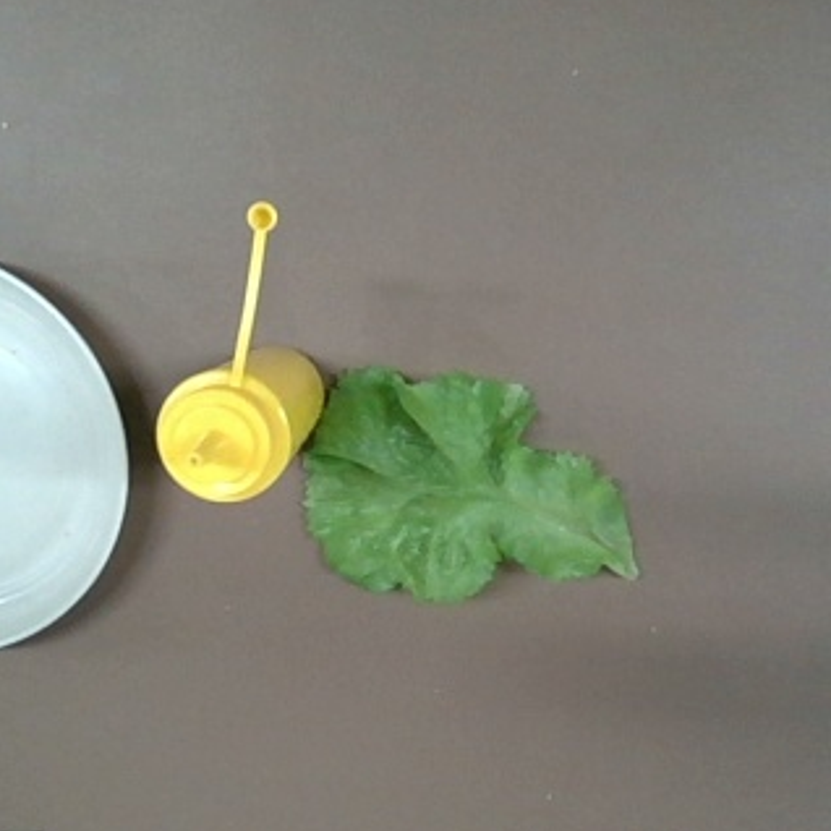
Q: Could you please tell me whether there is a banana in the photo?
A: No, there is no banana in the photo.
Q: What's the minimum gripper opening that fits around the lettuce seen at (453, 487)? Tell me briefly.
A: The lettuce seen at (453, 487) is approximately 10.4 cm in width.
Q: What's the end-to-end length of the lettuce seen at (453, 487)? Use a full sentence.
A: Judging from the image, the lettuce seen at (453, 487) is about 15.3 cm long.
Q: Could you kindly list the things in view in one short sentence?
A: There is a yellow squeeze bottle, a green lettuce leaf and part of a pale plate on a brownish-grey surface.
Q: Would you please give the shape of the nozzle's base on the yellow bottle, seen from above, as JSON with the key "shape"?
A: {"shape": "round"}
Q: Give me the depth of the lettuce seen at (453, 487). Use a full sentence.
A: The estimated depth of the lettuce seen at (453, 487) from the camera is 49.0 cm.
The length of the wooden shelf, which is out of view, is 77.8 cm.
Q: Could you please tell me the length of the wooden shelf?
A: The wooden shelf is 77.8 cm long.
